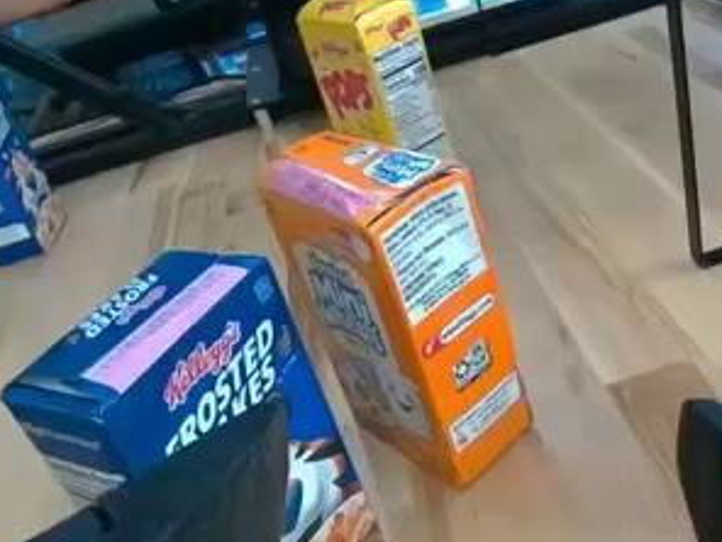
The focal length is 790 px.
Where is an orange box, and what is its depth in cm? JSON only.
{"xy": [371, 208], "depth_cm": 24.6}
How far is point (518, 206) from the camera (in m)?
0.480
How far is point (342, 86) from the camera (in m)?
0.499
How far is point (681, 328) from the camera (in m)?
0.351
